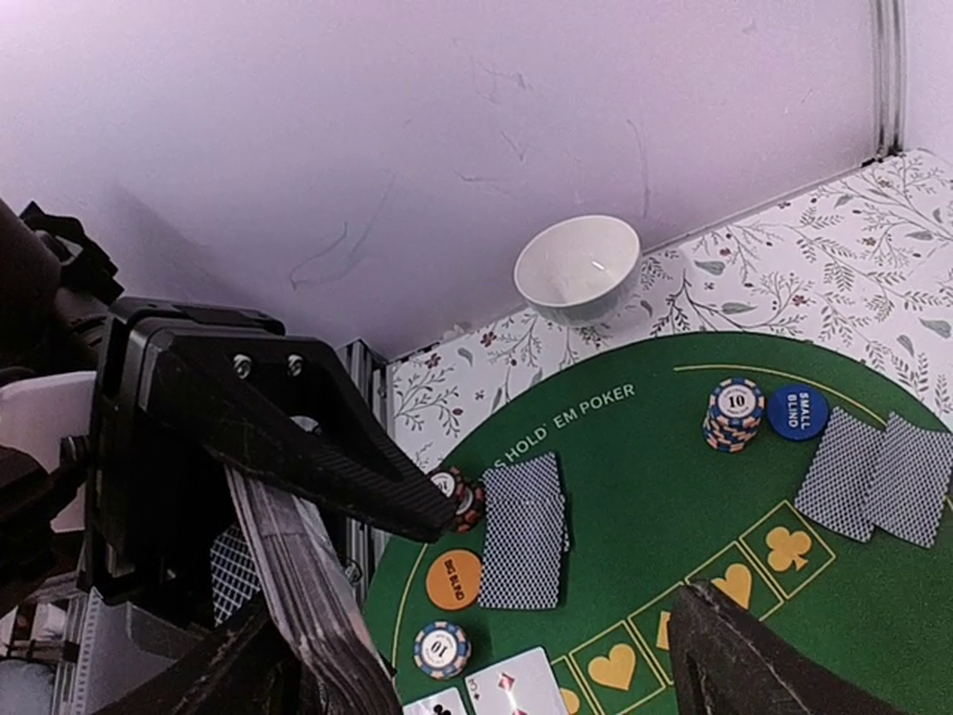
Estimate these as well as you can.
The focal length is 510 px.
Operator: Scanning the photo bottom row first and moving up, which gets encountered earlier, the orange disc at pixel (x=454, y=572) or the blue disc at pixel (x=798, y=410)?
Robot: The orange disc
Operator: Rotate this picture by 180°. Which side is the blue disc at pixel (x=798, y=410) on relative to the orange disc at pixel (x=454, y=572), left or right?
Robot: Left
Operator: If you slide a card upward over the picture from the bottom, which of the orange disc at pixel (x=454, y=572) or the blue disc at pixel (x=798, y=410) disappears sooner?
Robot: The orange disc
